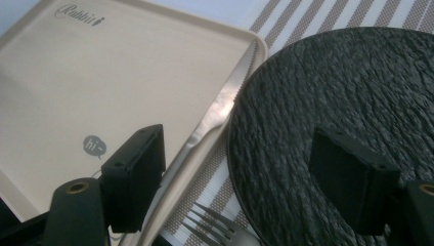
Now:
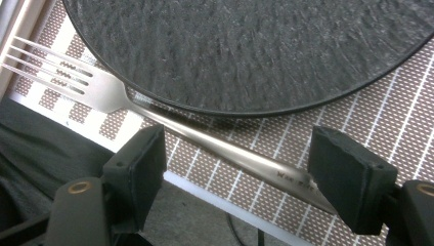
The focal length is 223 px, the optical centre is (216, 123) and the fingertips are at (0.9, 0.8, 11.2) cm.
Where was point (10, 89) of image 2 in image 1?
[162, 227]
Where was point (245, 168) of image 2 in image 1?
out of view
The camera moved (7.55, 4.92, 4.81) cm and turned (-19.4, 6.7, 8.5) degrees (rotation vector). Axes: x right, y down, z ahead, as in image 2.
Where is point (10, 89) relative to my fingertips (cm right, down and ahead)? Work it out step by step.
Match in image 1: (162, 227)
Lens distortion: small
With the camera's turn undone = (162, 227) rotated by (19.4, -6.7, -8.5) degrees = (150, 155)
Parallax in x = 150 - 10 = 140 px
Pixels from centre = 150 - 216 = -66 px
Depth = (focal length * move right - pixels from centre * move ahead) / parallax = (223 * 7.55 - (-66) * 4.81) / 140 = (1683.65 - (-317.46)) / 140 = 2001.11 / 140 = 14.3 cm
Right of the camera = (x - centre x) * depth / focal length = (10 - 216) * 14.3 / 223 = -13.2 cm
Down from the camera = (y - centre y) * depth / focal length = (89 - 123) * 14.3 / 223 = -2.2 cm
Offset = (right, down, depth) - fingertips = (-13.2, -2.2, 14.3) - (0.9, 0.8, 11.2) = (-14.1, -3.0, 3.1) cm
Would closing now pinch that exact spot? no
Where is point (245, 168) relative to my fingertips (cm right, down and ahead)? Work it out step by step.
Match in image 1: out of view, so can't triangulate
Depth ~ 11.9 cm
Right of the camera = (x - centre x) * depth / focal length = (245 - 216) * 11.9 / 223 = 1.5 cm
Down from the camera = (y - centre y) * depth / focal length = (168 - 123) * 11.9 / 223 = 2.4 cm
Offset = (right, down, depth) - fingertips = (1.5, 2.4, 11.9) - (0.9, 0.8, 11.2) = (0.6, 1.6, 0.7) cm
Would closing now pinch that exact spot? maybe
